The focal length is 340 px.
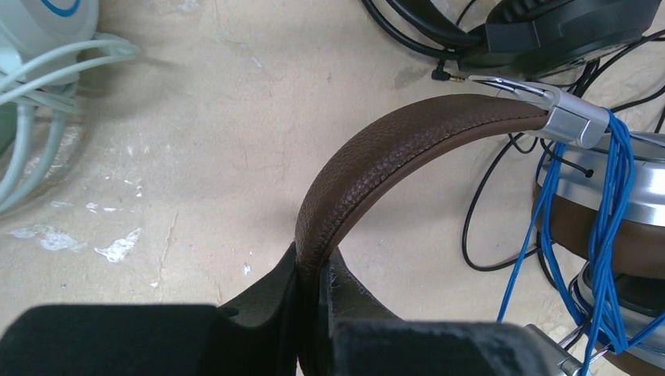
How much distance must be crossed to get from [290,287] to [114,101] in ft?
0.663

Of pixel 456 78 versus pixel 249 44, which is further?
pixel 456 78

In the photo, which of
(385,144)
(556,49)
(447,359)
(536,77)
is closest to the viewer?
(447,359)

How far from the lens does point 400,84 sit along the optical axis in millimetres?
270

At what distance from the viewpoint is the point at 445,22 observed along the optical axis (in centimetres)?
21.9

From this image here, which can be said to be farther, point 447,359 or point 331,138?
point 331,138

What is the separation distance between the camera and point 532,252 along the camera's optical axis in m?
0.316

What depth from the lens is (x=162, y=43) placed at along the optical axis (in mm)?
225

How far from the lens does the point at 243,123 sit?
0.243 m

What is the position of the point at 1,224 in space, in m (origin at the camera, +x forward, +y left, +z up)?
(0.213, 0.208, -0.023)

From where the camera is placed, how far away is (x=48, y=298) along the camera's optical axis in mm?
224

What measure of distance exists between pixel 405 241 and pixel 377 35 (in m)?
0.166

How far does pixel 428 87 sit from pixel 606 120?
173 millimetres

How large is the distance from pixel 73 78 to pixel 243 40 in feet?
0.342

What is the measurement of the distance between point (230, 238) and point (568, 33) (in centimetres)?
26.3

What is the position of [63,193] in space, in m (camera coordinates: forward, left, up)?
(0.220, 0.174, -0.003)

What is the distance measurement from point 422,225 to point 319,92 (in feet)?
0.457

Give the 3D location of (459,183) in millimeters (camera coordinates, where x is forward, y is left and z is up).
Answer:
(293, -110, 4)

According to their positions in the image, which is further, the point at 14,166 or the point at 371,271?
the point at 371,271

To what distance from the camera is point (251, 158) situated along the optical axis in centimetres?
24.7

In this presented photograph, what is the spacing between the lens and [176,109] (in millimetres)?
231

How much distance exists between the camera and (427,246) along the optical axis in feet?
0.956

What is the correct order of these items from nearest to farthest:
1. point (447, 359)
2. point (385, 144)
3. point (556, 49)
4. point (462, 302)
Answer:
1. point (447, 359)
2. point (385, 144)
3. point (556, 49)
4. point (462, 302)
